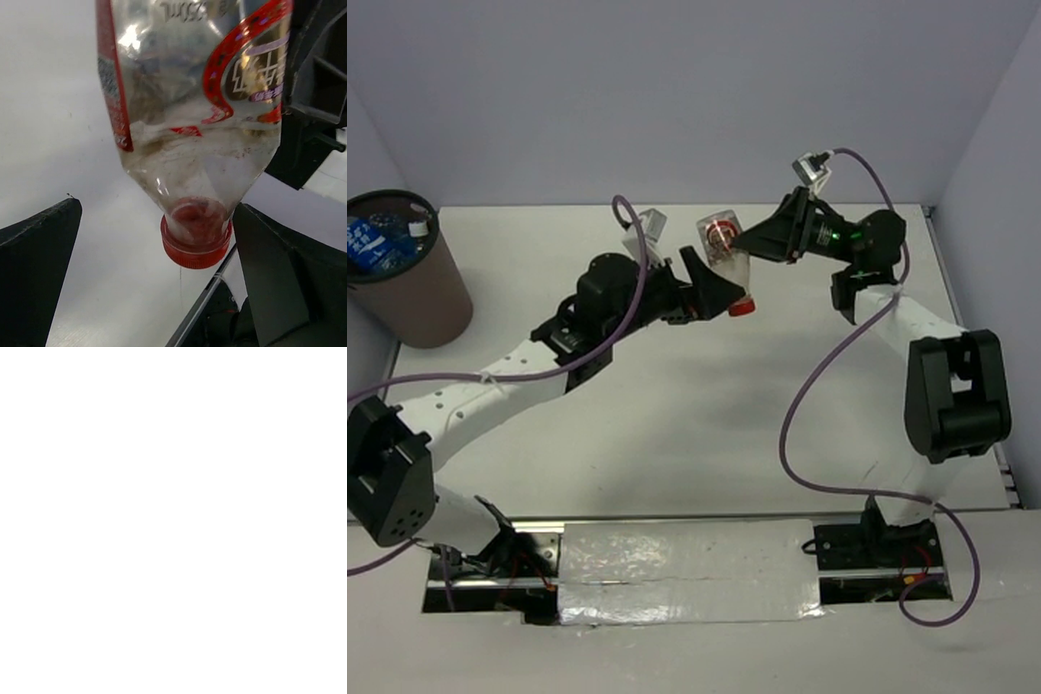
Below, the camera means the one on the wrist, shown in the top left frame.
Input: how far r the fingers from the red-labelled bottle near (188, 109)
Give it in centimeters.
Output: 6.5cm in a straight line.
